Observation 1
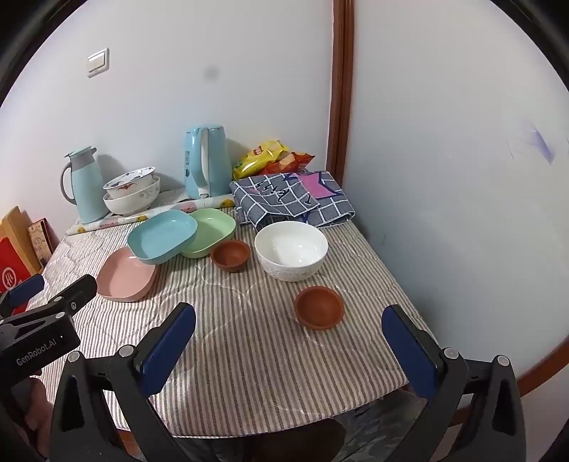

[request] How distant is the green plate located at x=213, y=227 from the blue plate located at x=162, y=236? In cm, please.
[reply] about 12.6 centimetres
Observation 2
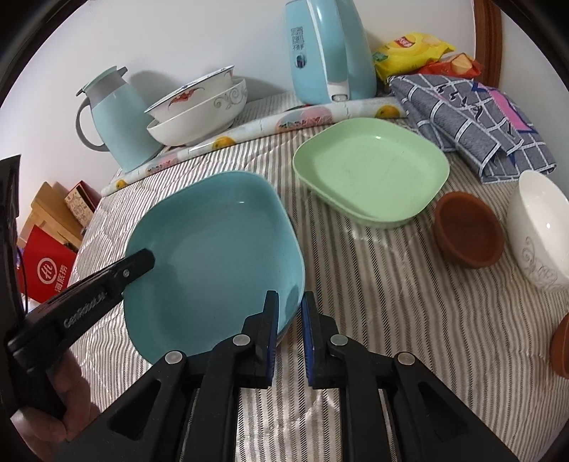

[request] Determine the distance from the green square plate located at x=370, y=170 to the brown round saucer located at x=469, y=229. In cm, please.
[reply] about 12.3 centimetres
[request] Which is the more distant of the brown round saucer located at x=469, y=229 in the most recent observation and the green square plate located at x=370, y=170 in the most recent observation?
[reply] the green square plate
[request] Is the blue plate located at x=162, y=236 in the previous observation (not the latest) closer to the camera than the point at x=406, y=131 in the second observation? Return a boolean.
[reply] false
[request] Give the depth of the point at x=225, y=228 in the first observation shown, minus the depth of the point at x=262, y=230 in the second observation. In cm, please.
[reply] 30.7 centimetres
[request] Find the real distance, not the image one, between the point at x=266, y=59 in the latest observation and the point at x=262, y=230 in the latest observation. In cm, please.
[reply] about 40.5 centimetres
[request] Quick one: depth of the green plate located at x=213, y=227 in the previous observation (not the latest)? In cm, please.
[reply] about 49.3 centimetres
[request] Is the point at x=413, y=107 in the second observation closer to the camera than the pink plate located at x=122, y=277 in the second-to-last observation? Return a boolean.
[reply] true
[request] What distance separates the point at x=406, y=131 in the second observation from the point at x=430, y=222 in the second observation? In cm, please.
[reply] about 11.4 centimetres
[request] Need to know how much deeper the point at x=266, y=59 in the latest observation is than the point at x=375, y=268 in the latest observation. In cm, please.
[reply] about 16.9 centimetres
